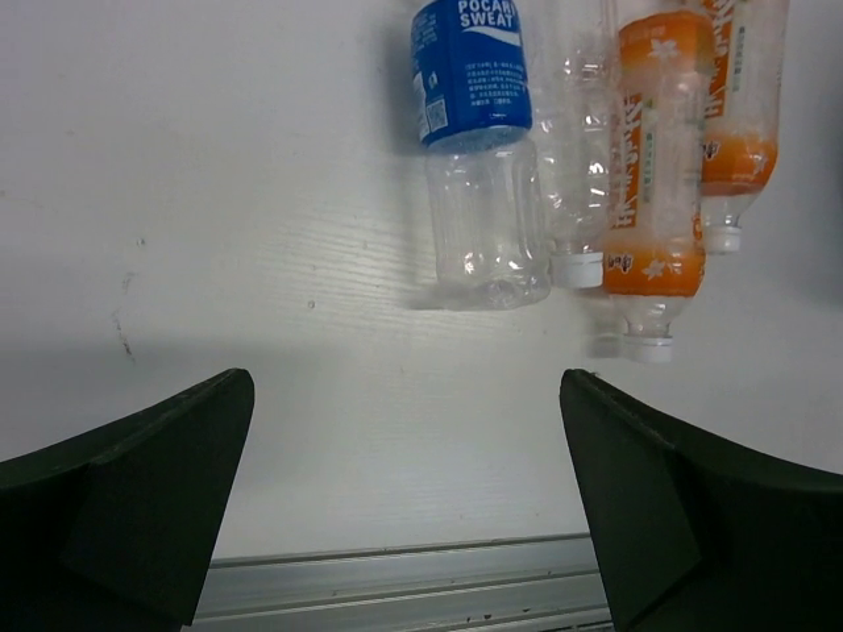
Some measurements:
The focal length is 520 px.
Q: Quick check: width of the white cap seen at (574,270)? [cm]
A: For the white cap seen at (574,270), the width is 2.0 cm.
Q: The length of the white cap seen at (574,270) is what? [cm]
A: The longest visible dimension of the white cap seen at (574,270) is 2.9 cm.
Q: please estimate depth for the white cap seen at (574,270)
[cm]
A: The depth of the white cap seen at (574,270) is 30.8 cm.
